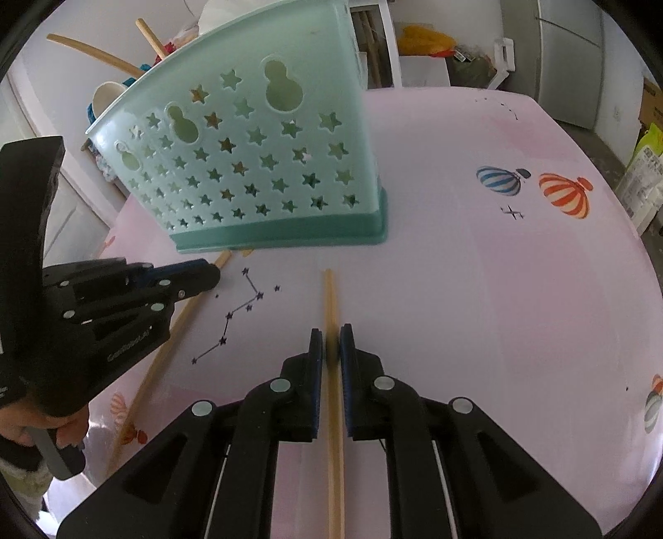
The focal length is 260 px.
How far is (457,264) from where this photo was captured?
13.4cm

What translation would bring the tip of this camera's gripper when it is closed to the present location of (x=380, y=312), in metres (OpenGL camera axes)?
(0.026, 0.016, -0.002)

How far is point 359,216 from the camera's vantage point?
0.467ft

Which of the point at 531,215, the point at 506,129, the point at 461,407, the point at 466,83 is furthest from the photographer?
the point at 466,83

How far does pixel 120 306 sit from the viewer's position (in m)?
0.089

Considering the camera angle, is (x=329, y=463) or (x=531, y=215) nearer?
(x=329, y=463)

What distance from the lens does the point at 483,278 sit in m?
0.125

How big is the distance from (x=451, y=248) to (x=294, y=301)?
99 mm

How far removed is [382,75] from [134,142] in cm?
154.5

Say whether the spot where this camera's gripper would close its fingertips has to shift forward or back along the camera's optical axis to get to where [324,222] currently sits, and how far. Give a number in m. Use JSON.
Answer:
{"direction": "forward", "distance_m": 0.021}

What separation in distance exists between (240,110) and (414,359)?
0.464 ft

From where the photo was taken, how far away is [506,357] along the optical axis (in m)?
0.099

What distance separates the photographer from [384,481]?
83 mm

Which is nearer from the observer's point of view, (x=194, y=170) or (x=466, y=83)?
(x=194, y=170)

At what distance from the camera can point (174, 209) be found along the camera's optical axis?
15.7 cm

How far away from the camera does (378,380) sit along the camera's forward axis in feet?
0.260

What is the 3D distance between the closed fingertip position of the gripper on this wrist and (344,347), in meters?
0.029

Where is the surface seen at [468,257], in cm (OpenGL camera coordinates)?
(8.3, 1.0, -13.5)

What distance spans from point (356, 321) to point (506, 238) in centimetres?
11.1

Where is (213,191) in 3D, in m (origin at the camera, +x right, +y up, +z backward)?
(-0.070, 0.050, -0.139)

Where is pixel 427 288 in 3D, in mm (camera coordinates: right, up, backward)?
(54, -8, -131)

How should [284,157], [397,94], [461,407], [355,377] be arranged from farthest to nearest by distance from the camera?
[397,94], [284,157], [355,377], [461,407]

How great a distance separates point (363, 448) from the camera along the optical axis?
0.095 m

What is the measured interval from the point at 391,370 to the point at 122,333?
12.0cm

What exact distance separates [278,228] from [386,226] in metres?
0.069

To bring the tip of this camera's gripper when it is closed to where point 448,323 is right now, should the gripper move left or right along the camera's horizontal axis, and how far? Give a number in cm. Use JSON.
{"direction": "right", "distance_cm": 6.0}

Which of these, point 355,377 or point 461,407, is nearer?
point 461,407
